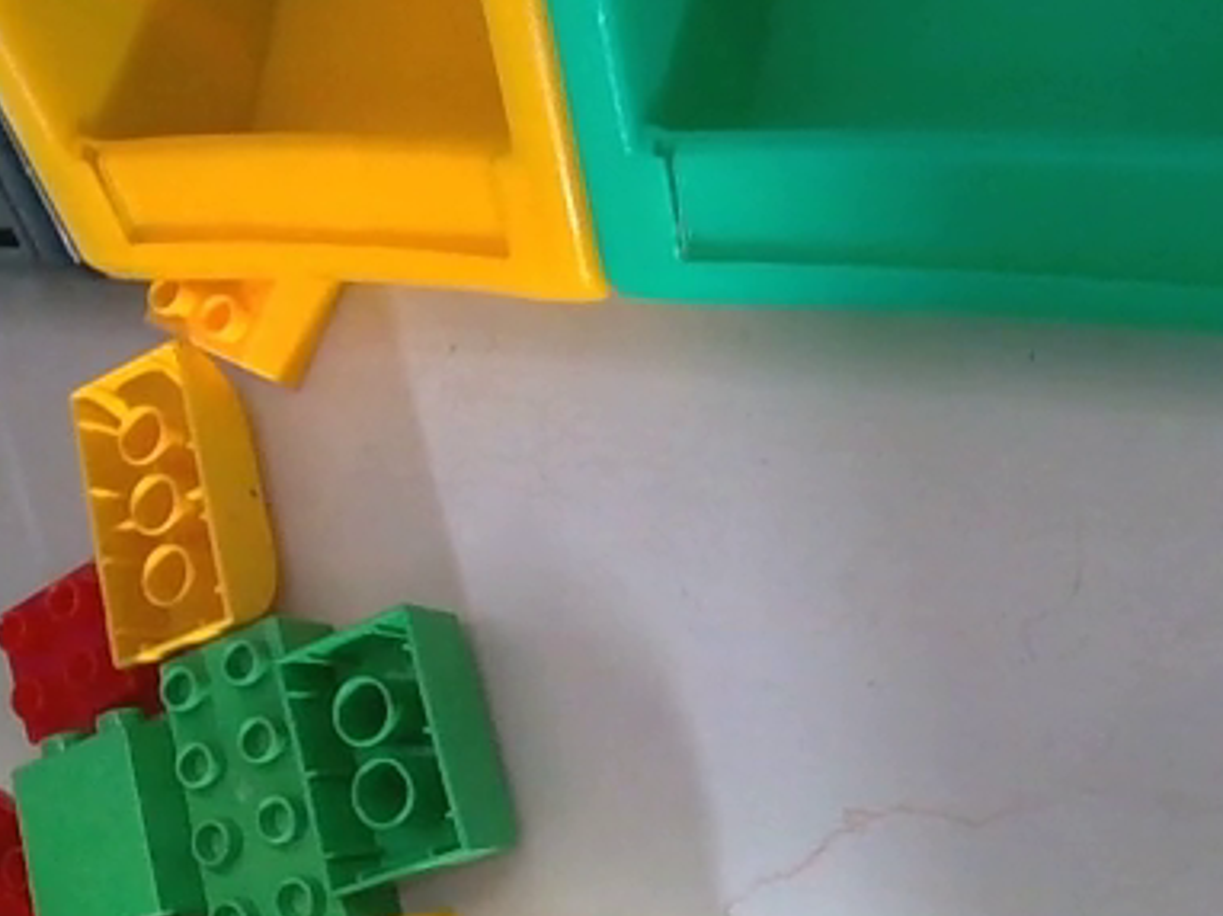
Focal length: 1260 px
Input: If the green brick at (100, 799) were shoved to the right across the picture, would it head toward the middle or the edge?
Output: the middle
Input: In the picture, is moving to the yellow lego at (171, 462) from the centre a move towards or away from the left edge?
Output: towards
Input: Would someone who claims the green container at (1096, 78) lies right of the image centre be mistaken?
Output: no
